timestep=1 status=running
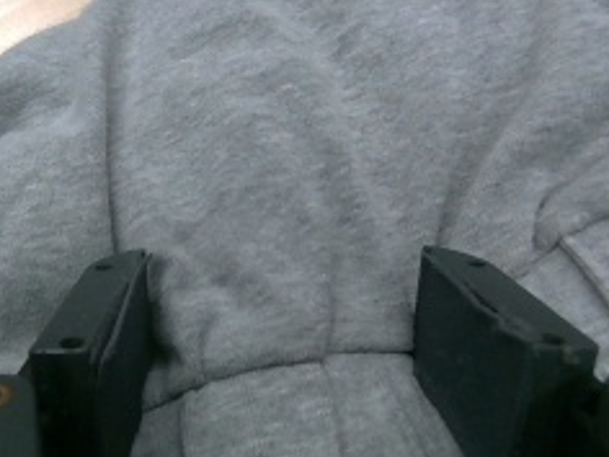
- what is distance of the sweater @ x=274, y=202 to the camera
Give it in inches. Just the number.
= 4.0
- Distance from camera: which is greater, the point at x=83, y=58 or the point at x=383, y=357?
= point at x=83, y=58
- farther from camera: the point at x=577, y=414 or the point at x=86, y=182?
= point at x=86, y=182
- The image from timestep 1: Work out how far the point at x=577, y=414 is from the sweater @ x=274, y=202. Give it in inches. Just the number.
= 2.2
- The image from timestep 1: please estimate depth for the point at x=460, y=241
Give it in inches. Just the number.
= 4.1
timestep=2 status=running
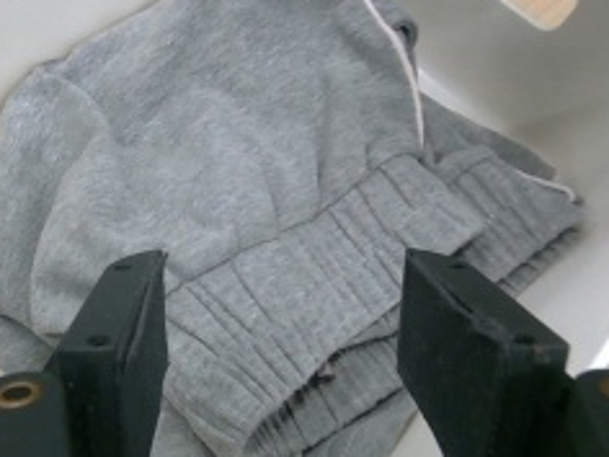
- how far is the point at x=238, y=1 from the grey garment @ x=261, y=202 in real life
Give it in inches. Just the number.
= 3.7
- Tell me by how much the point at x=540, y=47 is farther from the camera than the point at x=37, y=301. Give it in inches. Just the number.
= 4.0
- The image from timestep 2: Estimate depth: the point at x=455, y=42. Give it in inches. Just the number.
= 11.2
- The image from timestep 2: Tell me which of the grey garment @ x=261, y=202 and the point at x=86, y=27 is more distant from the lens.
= point at x=86, y=27
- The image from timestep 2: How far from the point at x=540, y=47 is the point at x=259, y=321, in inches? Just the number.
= 7.4
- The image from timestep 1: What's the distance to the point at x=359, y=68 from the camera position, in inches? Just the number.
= 4.8
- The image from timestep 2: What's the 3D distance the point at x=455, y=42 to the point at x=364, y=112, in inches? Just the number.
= 3.5
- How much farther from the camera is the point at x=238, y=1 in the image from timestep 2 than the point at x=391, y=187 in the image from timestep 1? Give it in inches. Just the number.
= 4.7
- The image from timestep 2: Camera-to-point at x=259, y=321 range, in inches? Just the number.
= 6.3
